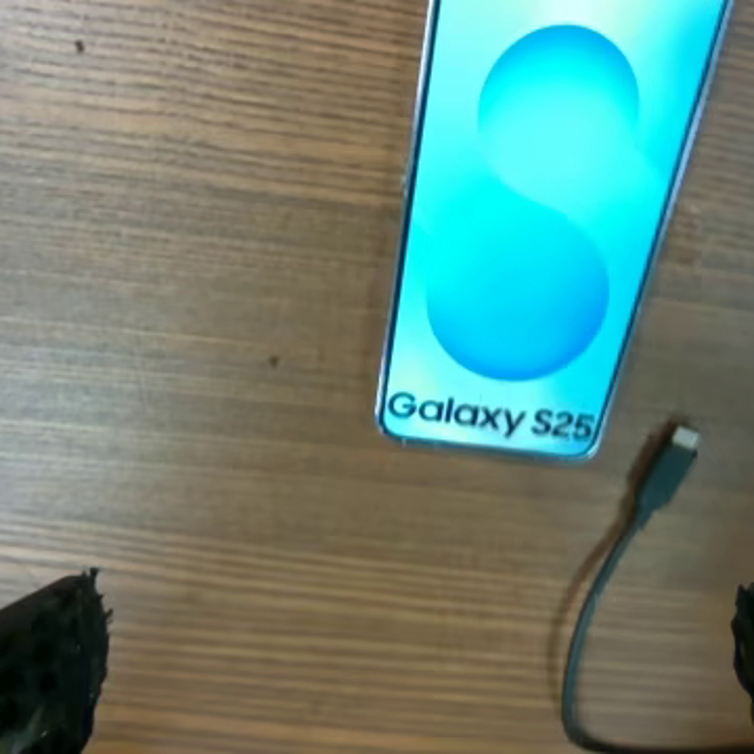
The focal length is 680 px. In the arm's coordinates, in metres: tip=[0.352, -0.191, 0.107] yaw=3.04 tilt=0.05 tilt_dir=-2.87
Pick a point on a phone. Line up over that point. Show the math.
Phone: at (562, 80)
Where the gripper would land: (414, 332)
Gap right in the image ≈ 0.036 m
Gap up in the image ≈ 0.067 m
Image right, in the arm's axes = (cos(yaw), sin(yaw)) = (cos(3.04), sin(3.04)) = (-0.995, 0.101)
Image up, in the arm's axes = (-sin(yaw), cos(yaw)) = (-0.101, -0.995)
Move = gap right * image right + gap up * image up = 0.036 * (-0.995, 0.101) + 0.067 * (-0.101, -0.995) = (-0.043, -0.063) m
Target = tip + move = (0.352, -0.191) + (-0.043, -0.063) = (0.309, -0.254) m
Length of the move = sqrt((-0.043)^2 + (-0.063)^2) = 0.076 m
Lined up before the move (within 0.02 m)? 0.076 >= 0.02, so no
